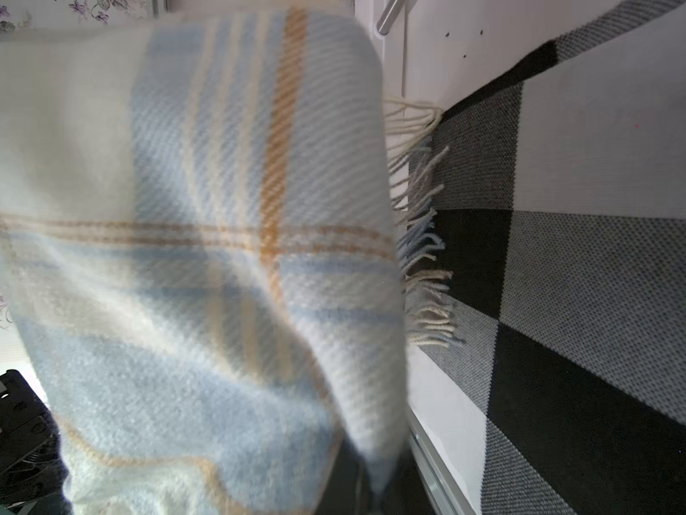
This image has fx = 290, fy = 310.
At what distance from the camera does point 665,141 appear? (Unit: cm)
Estimated at 9.8cm.
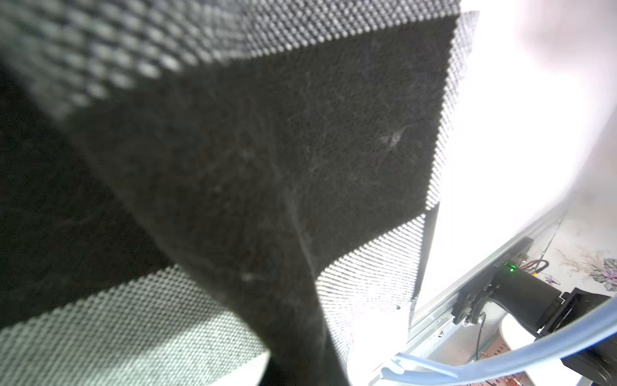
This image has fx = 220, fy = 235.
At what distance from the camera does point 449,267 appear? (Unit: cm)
Estimated at 23.6cm.
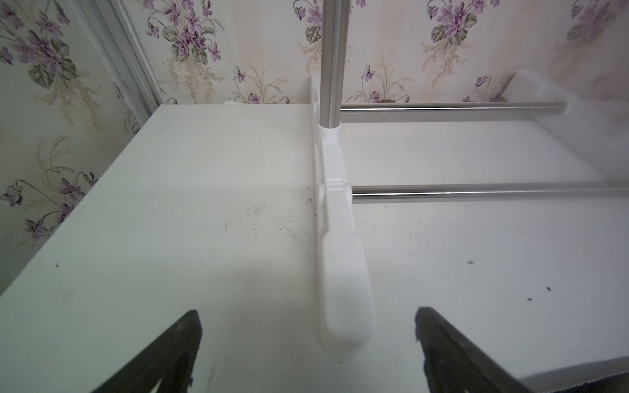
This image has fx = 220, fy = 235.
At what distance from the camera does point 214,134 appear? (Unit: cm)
Estimated at 33.0cm.
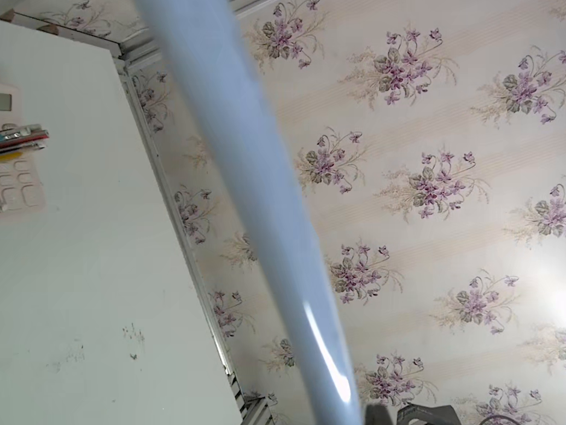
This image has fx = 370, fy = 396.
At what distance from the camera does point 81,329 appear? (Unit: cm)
Estimated at 55.1cm.
